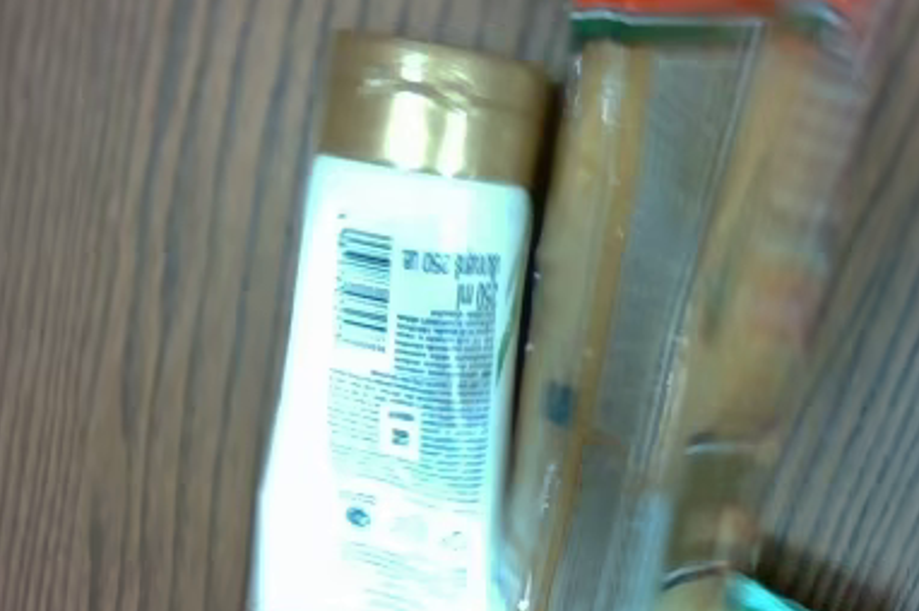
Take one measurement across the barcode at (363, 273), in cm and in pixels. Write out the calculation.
Physical size ≈ 2.4 cm
Endpoints: (360, 346), (366, 231)
Size in the image = sqrt((366 - 360)^2 + (346 - 231)^2) = 115 px
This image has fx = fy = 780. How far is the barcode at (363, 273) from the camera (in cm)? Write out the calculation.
Depth = focal length * physical size / size in the image = 780 * 2.4 / 115 = 16.3 cm
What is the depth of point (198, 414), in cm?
22.5
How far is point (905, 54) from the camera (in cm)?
18.2
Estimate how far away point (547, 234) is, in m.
0.174
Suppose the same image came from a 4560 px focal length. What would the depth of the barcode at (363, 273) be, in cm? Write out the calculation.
Depth = focal length * physical size / size in the image = 4560 * 2.4 / 115 = 95.2 cm
